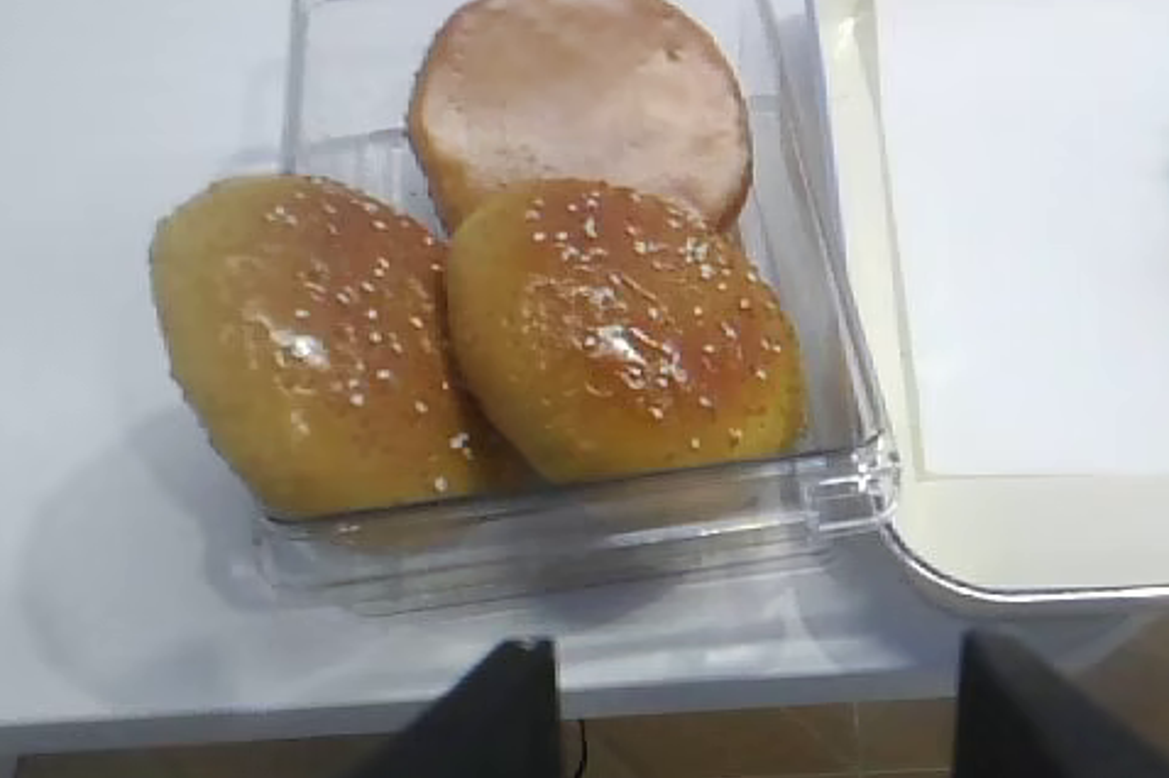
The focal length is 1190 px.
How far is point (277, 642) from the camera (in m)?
0.28
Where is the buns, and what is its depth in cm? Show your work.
Pixel: (487, 326)
Endpoints: (453, 344), (778, 303)
Apparent size = √((778 - 453)² + (344 - 303)²) = 328 px
True size ≈ 7.2 cm
Depth = focal length × true size / apparent size = 1190 × 7.2 / 328 = 26.1 cm
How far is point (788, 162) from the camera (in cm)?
34.8
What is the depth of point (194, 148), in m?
0.37
